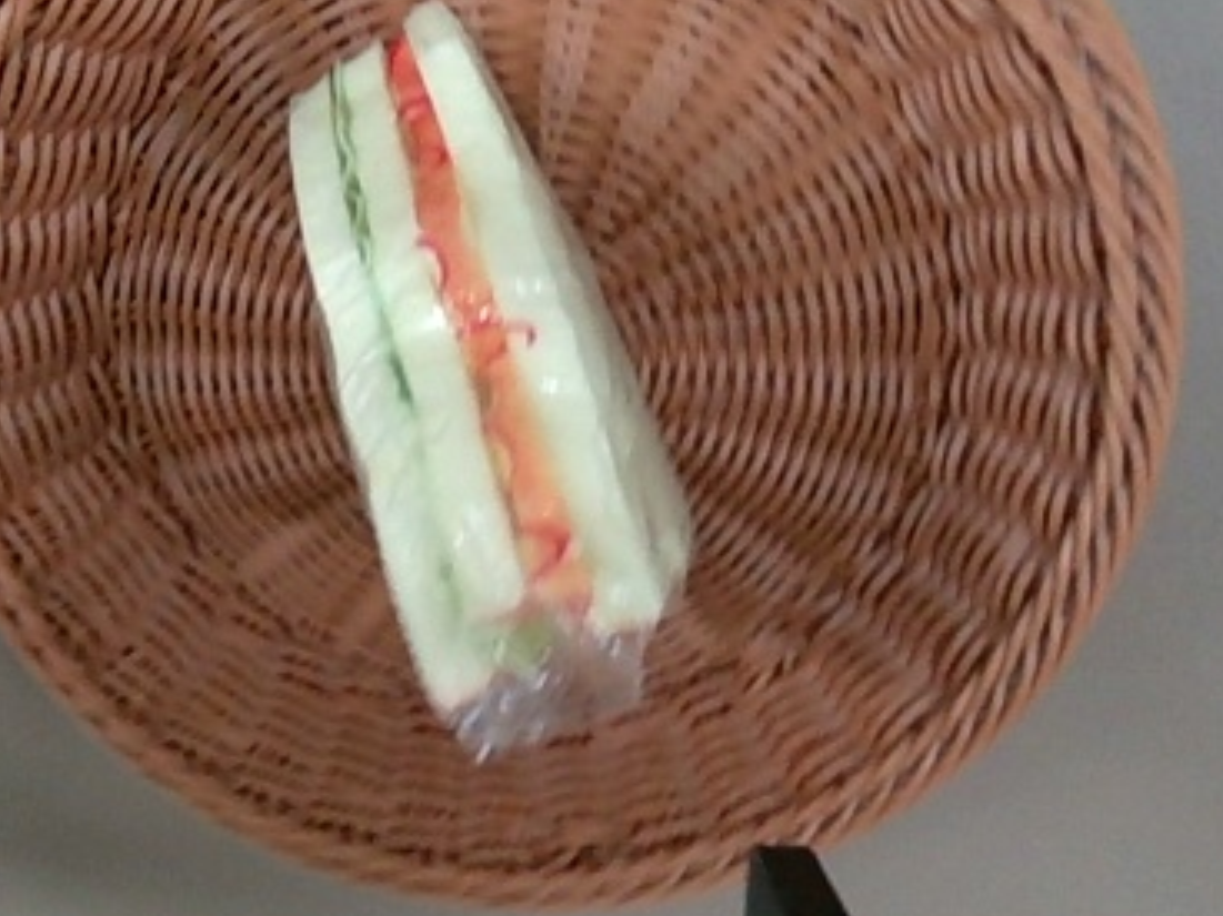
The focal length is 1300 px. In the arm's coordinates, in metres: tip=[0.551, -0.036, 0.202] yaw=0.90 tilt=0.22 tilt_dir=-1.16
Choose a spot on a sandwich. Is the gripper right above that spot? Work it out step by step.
Sandwich: pixel (481, 411)
Where the gripper would land: (446, 590)
Error right in the image ~ 0.005 m
Error up in the image ~ 0.028 m
Image right, in the arm's axes = (cos(yaw), sin(yaw)) = (cos(0.90), sin(0.90)) = (0.622, 0.783)
Image up, in the arm's axes = (-sin(yaw), cos(yaw)) = (-0.783, 0.622)
Move = error right * image right + error up * image up = 0.005 * (0.622, 0.783) + 0.028 * (-0.783, 0.622) = (-0.019, 0.021) m
Goal = tip + move = (0.551, -0.036) + (-0.019, 0.021) = (0.532, -0.015) m
Distance to move = sqrt((-0.019)**2 + 0.021**2) = 0.028 m
Lined up (within 0.02 m)? 0.028 >= 0.02, so no
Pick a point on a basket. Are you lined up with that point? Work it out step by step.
Basket: pixel (964, 301)
Where the gripper would land: (446, 590)
Error right in the image ~ 0.115 m
Error up in the image ~ 0.030 m
Image right, in the arm's axes = (cos(yaw), sin(yaw)) = (cos(0.90), sin(0.90)) = (0.622, 0.783)
Image up, in the arm's axes = (-sin(yaw), cos(yaw)) = (-0.783, 0.622)
Move = error right * image right + error up * image up = 0.115 * (0.622, 0.783) + 0.030 * (-0.783, 0.622) = (0.048, 0.109) m
Goal = tip + move = (0.551, -0.036) + (0.048, 0.109) = (0.599, 0.073) m
Distance to move = sqrt(0.048**2 + 0.109**2) = 0.119 m
Lined up (within 0.02 m)? 0.119 >= 0.02, so no
